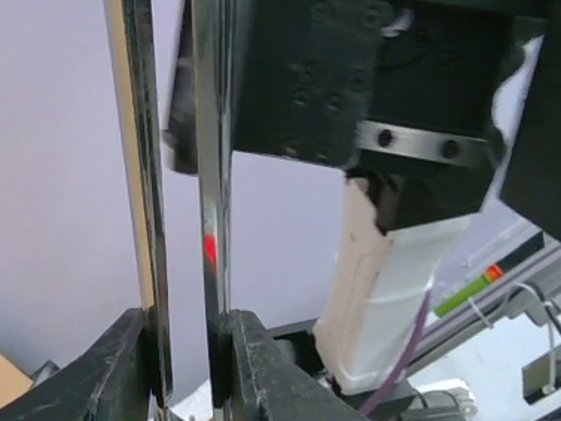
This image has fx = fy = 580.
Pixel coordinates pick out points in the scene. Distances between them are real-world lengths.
The distance of pixel column 43, row 393 from pixel column 27, row 216 is about 68.6 cm.
The z-distance from the camera to pixel column 27, row 216 is 71.0 cm.
In terms of distance to the camera, between pixel column 43, row 393 and pixel column 46, row 97 the larger belongs to pixel column 46, row 97.
Pixel column 408, row 348 has a depth from the camera of 43.3 cm.
Between pixel column 261, row 372 and pixel column 402, row 298, the nearer to the camera turns out to be pixel column 261, row 372.
